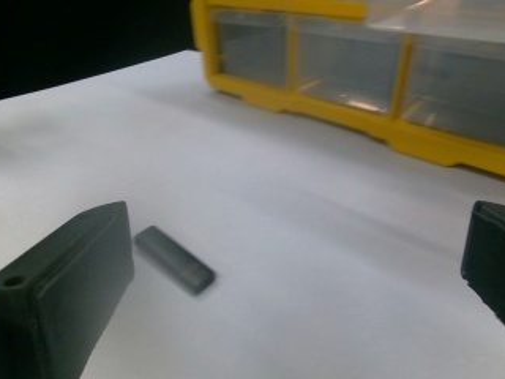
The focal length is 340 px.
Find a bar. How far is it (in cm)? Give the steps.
Location: (174, 258)
Endpoints: (165, 270), (182, 248)
Apparent size = sqrt((182 - 165)^2 + (270 - 248)^2) = 28 px
Actual size: about 1.6 cm
Depth = focal length * actual size / apparent size = 340 * 1.6 / 28 = 19.4 cm
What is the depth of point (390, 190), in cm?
26.6
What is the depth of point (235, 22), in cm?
38.3
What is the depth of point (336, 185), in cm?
27.4
